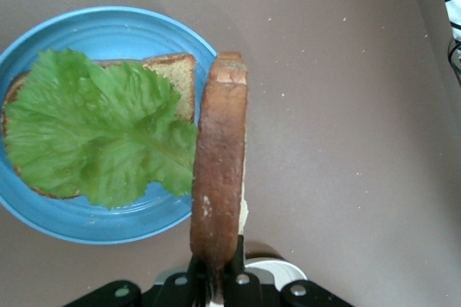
how wide the top slice located at 220,168 is? [mm] 17
please estimate depth for the bottom slice located at 173,78
[mm] 272
How long is the top slice located at 220,168? [mm] 99
